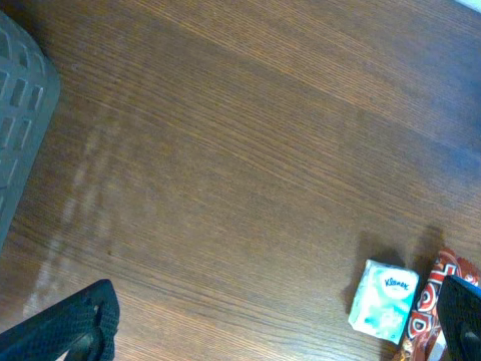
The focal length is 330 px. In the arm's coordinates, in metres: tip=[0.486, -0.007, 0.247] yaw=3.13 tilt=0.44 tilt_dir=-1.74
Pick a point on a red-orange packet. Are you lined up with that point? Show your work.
Red-orange packet: pixel (421, 330)
Where the gripper would land: (261, 208)
Offset right in the picture ≈ 0.167 m
Offset up in the picture ≈ -0.124 m
Picture right, in the arm's axes = (cos(yaw), sin(yaw)) = (cos(3.13), sin(3.13)) = (-1.000, 0.012)
Picture up, in the arm's axes = (-sin(yaw), cos(yaw)) = (-0.012, -1.000)
Move = offset right × picture right + offset up × picture up = 0.167 × (-1.000, 0.012) + (-0.124) × (-0.012, -1.000) = (-0.166, 0.126) m
Goal = tip + move = (0.486, -0.007) + (-0.166, 0.126) = (0.320, 0.119) m
Distance to move = √((-0.166)² + 0.126²) = 0.208 m
Lined up (within 0.02 m)? 0.208 ≥ 0.02, so no
